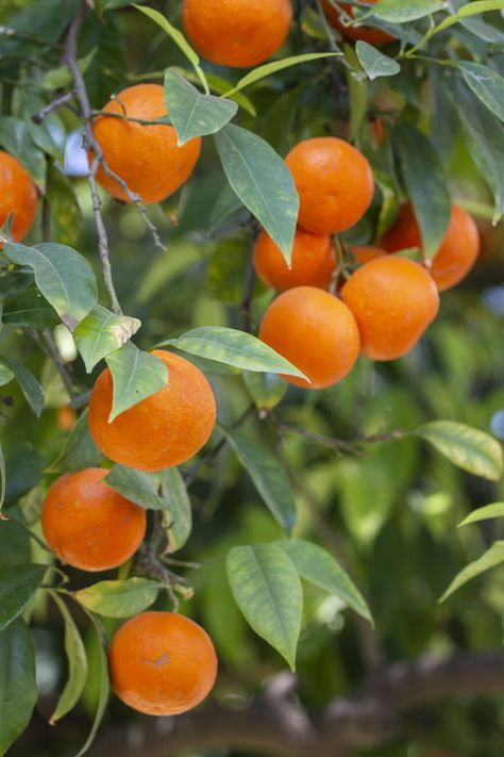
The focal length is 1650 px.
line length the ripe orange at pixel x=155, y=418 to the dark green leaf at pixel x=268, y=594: 150 mm.
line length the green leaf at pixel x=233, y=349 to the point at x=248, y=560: 172 mm.
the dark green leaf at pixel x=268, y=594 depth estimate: 960 mm.
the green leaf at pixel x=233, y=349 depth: 874 mm.
